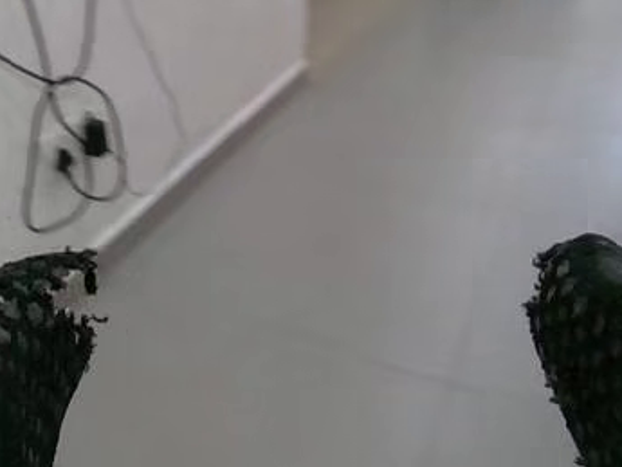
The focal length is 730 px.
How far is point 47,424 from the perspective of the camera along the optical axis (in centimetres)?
8.1

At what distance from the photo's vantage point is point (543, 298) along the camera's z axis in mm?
100

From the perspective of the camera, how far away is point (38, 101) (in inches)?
38.31

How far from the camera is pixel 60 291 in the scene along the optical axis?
89 millimetres

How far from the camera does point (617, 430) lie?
3.24 inches

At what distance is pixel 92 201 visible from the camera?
1139 mm

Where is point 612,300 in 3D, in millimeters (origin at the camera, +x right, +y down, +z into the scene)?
(33, 7, 85)

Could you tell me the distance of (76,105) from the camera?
1050 mm

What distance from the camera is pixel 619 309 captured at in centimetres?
8.4

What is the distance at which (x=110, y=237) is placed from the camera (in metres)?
1.201

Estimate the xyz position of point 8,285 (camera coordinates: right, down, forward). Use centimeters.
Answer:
(-3.5, 0.6, 8.3)
